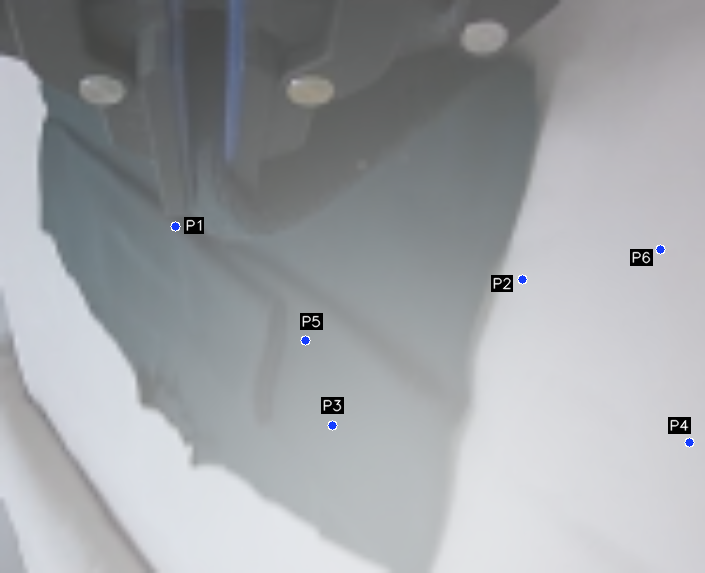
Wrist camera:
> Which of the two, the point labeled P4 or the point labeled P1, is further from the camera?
The point labeled P1
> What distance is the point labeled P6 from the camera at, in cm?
18.1 cm
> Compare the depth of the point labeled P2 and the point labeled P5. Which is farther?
The point labeled P5
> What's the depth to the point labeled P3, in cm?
32.6 cm
